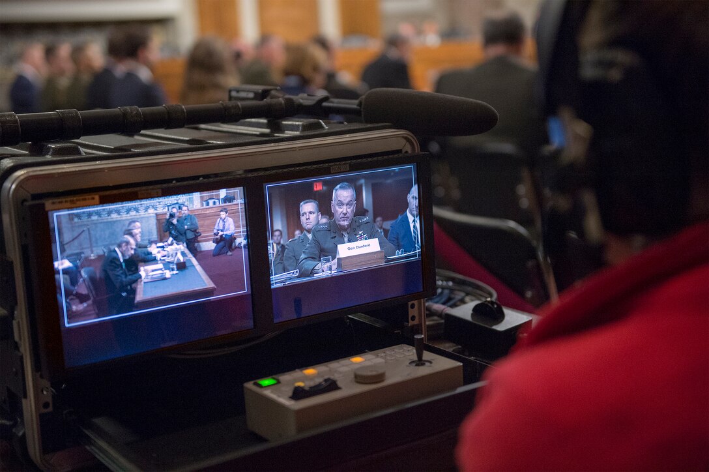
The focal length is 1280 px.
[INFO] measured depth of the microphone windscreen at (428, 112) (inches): 51.8
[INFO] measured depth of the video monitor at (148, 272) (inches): 45.1
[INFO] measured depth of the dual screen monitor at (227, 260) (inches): 46.7
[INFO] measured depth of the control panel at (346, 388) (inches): 45.1
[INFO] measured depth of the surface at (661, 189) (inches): 33.1
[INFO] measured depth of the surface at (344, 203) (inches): 48.9
